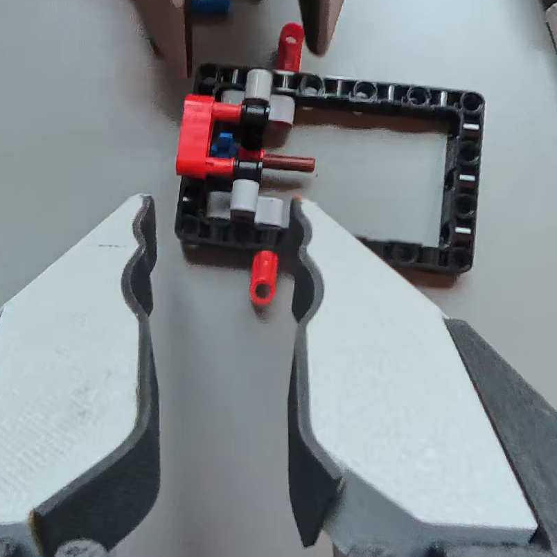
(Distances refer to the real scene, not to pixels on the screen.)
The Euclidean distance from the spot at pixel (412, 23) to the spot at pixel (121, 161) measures 10.5 cm.
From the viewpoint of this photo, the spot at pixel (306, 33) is 16.2 cm away.
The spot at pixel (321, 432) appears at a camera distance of 7.6 cm.
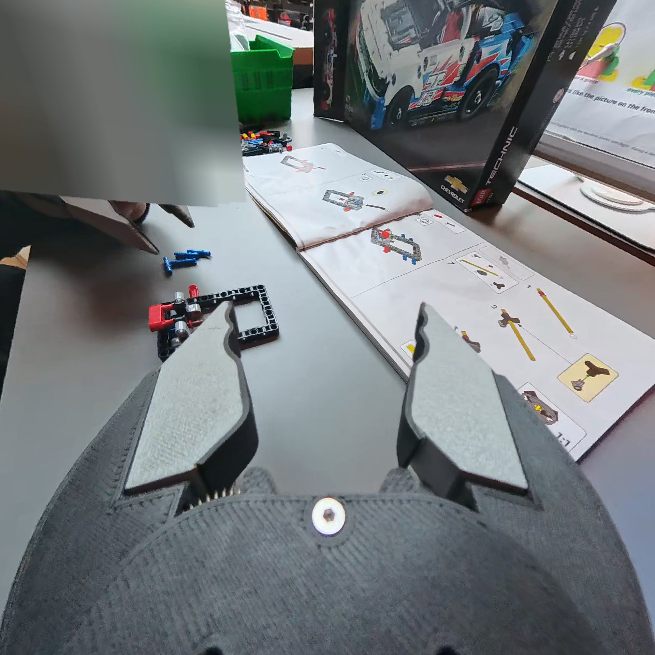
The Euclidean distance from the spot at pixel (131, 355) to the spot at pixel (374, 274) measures 21.5 cm.
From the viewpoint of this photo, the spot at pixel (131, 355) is 20.7 cm away.
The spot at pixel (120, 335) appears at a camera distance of 21.9 cm.
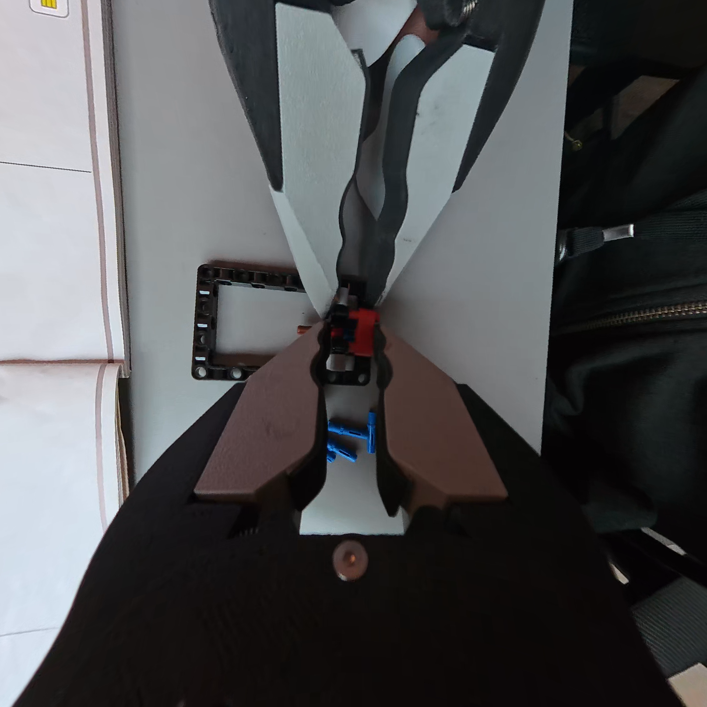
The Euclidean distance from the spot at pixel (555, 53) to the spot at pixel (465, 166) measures 15.8 cm.
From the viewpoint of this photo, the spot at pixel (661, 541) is 21.6 cm away.
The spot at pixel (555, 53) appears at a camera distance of 18.3 cm.
